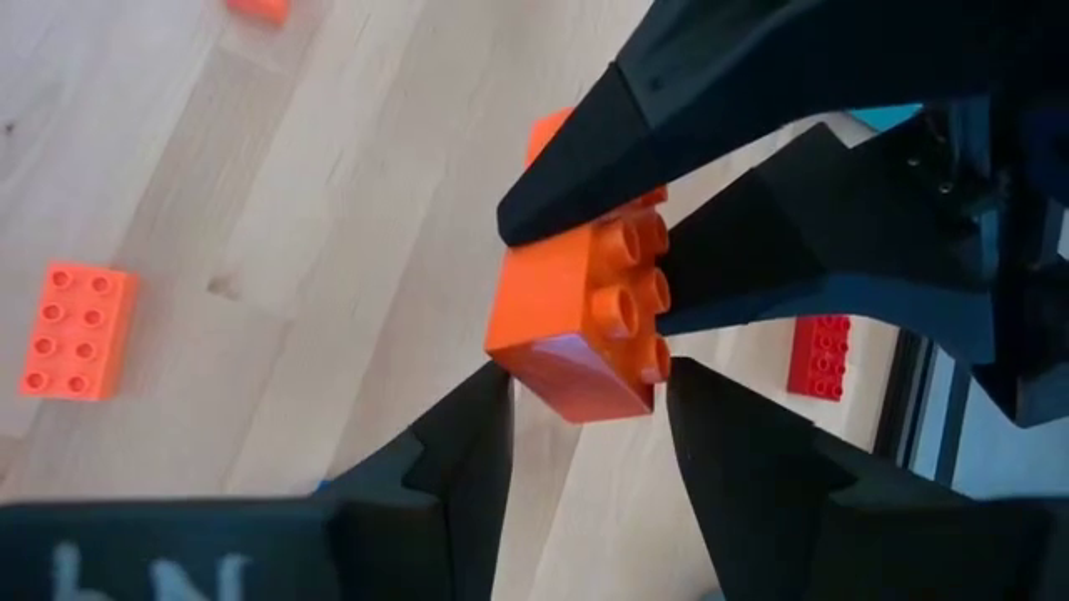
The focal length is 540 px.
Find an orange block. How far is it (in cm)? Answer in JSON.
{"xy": [87, 294], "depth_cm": 26.0}
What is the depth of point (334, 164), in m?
0.32
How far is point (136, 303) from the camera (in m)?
0.28
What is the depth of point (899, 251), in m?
0.11
